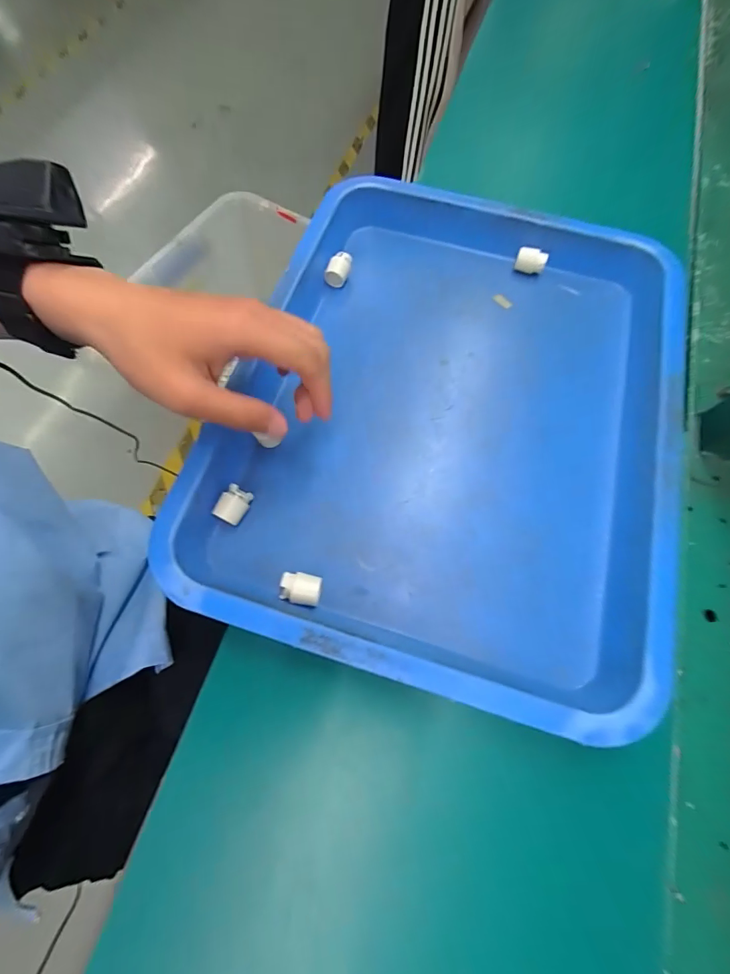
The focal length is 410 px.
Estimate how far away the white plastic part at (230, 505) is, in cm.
31.0
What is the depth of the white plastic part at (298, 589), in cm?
28.7
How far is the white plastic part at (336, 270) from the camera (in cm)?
39.5
